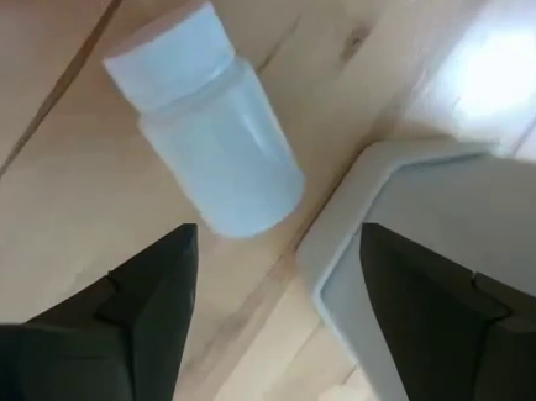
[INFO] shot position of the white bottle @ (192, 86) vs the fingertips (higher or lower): higher
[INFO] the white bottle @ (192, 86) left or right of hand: left
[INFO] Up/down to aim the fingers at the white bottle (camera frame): up
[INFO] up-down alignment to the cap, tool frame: up: 48 mm
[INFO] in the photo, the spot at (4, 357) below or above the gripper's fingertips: below
